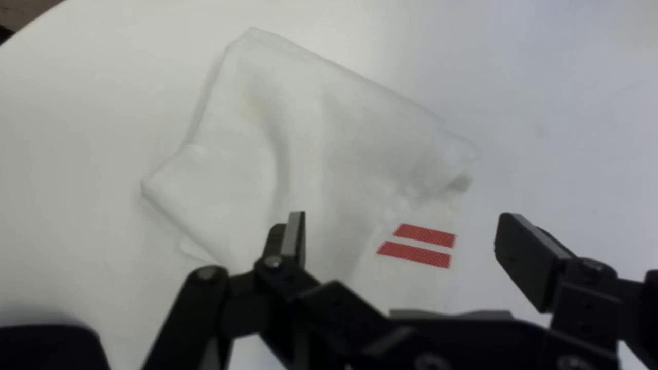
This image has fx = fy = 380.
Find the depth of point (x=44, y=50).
In this image, the depth of point (x=44, y=50) is roughly 28.1 centimeters.
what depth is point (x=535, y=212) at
The camera is separated from point (x=535, y=212) by 25.8 centimeters.
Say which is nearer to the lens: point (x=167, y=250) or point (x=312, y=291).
Of point (x=312, y=291) and point (x=167, y=250), the one nearer the lens is point (x=312, y=291).
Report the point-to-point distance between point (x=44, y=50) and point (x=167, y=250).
In the real scene, point (x=44, y=50) and point (x=167, y=250) are separated by 17.5 centimeters, point to point.
